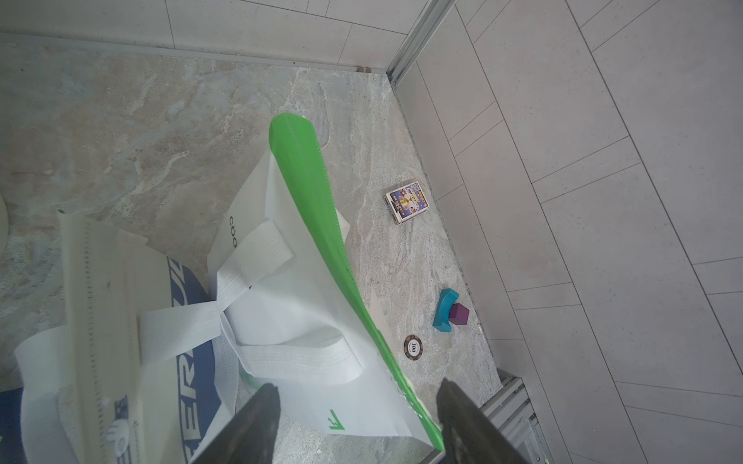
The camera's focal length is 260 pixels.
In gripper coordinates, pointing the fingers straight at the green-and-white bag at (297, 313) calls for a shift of 4.0 cm to the left and 2.2 cm down.
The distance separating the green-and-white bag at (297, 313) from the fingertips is 7.8 cm.
